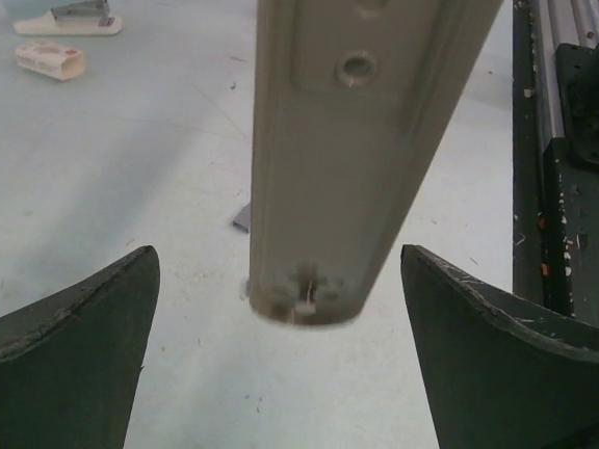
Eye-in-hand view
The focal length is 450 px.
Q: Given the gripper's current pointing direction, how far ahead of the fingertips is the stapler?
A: The stapler is 344 millimeters ahead.
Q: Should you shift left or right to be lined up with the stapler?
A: From what I can see, left.
